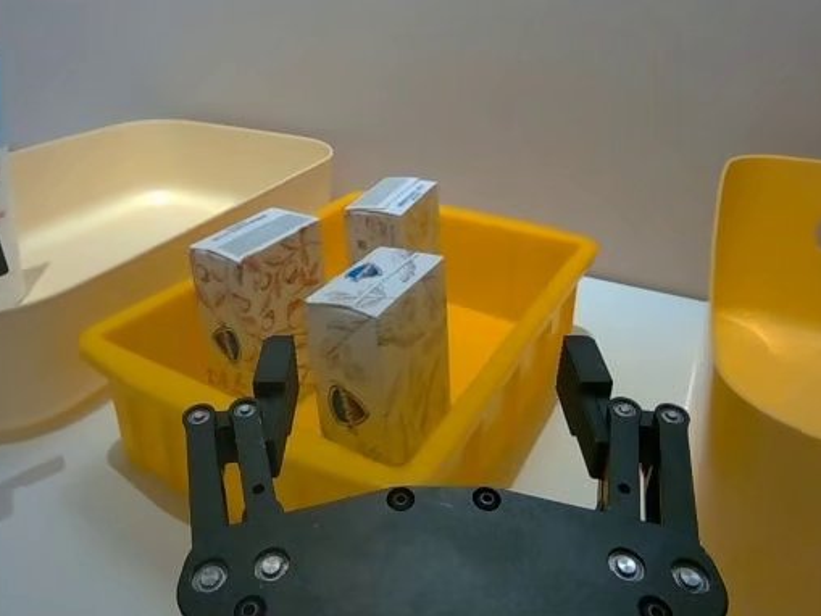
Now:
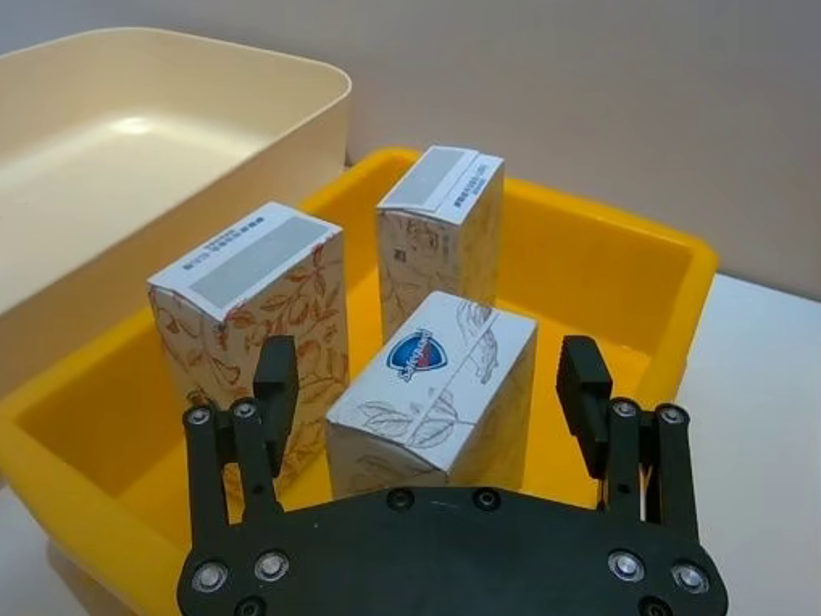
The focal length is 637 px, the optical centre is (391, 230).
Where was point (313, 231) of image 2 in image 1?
[300, 220]
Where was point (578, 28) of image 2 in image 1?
[499, 100]
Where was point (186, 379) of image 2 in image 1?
[212, 319]
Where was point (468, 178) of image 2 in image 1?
[409, 192]
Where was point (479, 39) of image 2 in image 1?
[429, 113]
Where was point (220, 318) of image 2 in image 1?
[238, 261]
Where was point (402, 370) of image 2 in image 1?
[353, 278]
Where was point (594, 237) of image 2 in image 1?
[511, 243]
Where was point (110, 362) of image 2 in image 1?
[159, 311]
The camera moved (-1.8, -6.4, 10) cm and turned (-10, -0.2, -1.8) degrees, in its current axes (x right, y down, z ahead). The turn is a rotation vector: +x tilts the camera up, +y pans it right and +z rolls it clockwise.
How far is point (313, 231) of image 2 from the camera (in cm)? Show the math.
Same point in image 1: (300, 220)
Lens distortion: small
Without the rotation = (300, 220) rotated by (10, 0.2, 1.8) degrees = (303, 104)
Parallax in y = 104 − 231 = -127 px
Pixels from centre = 104 − 230 = -126 px
Depth = (focal length × move down − pixels from centre × move ahead) ÷ parallax = (637 × (-6.4) − (-126) × 10) ÷ (-127) = (-4076.8 − (-1260)) ÷ (-127) = -2816.8 ÷ (-127) = 22.2 cm
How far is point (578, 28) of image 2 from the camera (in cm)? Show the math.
Same point in image 1: (499, 100)
Lens distortion: small
Without the rotation = (499, 100) rotated by (10, 0.2, 1.8) degrees = (513, -18)
Parallax in x = 513 − 578 = -65 px
Pixels from centre = 513 − 391 = 122 px
Depth = (focal length × move right − pixels from centre × move ahead) ÷ parallax = (637 × (-1.8) − 122 × 10) ÷ (-65) = (-1146.6 − 1220) ÷ (-65) = -2366.6 ÷ (-65) = 36.4 cm
